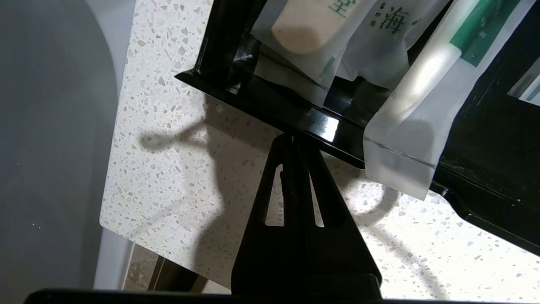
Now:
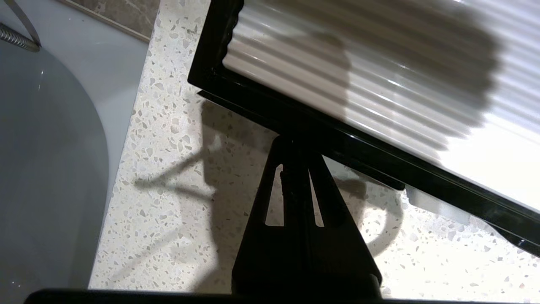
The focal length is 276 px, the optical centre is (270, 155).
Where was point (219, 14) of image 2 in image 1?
moved
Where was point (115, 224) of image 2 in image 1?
[131, 99]
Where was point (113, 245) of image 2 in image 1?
[130, 125]
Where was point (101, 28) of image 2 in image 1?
out of view
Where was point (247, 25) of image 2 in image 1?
out of view
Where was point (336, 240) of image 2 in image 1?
on the gripper
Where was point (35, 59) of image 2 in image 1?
out of view
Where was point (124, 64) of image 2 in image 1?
out of view
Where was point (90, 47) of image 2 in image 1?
out of view
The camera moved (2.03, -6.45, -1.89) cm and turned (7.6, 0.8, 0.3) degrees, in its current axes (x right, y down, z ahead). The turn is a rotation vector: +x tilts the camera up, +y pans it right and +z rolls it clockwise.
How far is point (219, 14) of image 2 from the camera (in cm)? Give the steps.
Same point in image 1: it moved, so can't triangulate
Estimated depth ≈ 8.6 cm
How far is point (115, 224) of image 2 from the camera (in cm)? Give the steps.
Same point in image 1: (131, 99)
Lens distortion: small
With the camera's turn undone = (131, 99) rotated by (-7.6, -0.8, -0.3) degrees = (128, 137)
Parallax in y = 137 − 224 = -87 px
Pixels from centre = 137 − 155 = -18 px
Depth = (focal length × move down − pixels from centre × move ahead) / parallax = (276 × (-6.45) − (-18) × (-1.89)) / (-87) = (-1780.2 − 34.02) / (-87) = -1814.22 / (-87) = 20.9 cm
